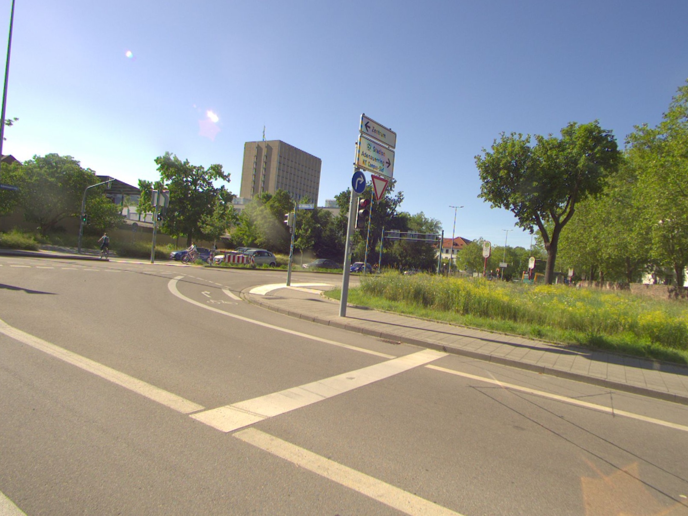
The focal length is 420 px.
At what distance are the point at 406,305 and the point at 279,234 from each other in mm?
55637

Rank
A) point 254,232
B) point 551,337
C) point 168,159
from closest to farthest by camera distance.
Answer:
point 551,337 → point 168,159 → point 254,232

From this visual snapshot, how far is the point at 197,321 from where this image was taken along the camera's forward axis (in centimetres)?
904

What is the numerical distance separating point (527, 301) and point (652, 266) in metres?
60.2

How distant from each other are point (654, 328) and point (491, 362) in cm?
566

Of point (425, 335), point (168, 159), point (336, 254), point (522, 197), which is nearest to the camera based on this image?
point (425, 335)

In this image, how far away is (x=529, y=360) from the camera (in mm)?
8382

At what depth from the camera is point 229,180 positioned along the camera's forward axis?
2204 inches

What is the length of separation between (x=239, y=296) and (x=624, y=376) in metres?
11.0

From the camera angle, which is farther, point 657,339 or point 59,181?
point 59,181

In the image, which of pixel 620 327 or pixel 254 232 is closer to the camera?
pixel 620 327

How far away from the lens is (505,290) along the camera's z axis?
53.8 ft

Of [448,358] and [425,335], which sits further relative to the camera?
[425,335]

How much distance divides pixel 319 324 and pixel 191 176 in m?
49.9

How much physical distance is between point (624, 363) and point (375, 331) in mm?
5340

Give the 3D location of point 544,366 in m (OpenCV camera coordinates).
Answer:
(3.84, 2.00, 7.99)

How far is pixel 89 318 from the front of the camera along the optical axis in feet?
26.0

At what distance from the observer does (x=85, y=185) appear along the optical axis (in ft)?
129

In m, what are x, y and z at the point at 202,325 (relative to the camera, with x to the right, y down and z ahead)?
(-2.85, 1.32, 8.60)

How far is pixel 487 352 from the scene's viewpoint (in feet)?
28.5

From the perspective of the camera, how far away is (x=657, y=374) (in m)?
8.17

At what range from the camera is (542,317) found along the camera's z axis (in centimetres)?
1243

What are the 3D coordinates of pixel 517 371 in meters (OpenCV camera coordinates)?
(3.19, 2.02, 7.68)
